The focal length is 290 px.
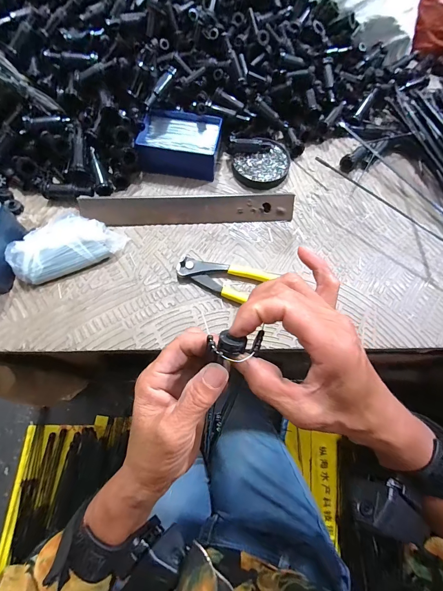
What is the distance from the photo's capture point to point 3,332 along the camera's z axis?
33.3 centimetres

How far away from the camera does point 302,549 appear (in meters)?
0.393

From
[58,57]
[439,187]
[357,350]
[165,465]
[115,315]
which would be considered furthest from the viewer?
[439,187]

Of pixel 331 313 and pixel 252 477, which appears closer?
pixel 331 313

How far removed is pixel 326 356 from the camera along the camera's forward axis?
0.161 metres

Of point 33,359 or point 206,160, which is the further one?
point 33,359

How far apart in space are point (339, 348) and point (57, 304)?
1.068ft

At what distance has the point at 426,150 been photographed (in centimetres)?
43.0

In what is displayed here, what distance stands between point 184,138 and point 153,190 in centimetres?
8.7

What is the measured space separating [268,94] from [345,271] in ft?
0.988

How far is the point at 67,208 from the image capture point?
0.400 metres

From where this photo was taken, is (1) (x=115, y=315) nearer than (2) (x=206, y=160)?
Yes

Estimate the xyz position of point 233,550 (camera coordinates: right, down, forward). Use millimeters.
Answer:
(16, 324, 364)

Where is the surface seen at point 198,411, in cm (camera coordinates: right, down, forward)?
(-1.5, 7.6, 18.9)

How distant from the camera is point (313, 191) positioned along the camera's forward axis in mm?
425

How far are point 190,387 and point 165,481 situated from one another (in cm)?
7.6

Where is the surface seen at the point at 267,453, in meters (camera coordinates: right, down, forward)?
(0.074, 0.252, 0.459)

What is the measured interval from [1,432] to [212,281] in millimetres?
1093

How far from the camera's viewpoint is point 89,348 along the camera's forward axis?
330mm

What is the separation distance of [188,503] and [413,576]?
11.70 inches

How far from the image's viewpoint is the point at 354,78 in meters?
0.466

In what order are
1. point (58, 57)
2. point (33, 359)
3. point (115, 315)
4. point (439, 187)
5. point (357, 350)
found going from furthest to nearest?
point (33, 359) > point (439, 187) > point (58, 57) > point (115, 315) > point (357, 350)

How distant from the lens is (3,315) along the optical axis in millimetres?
341
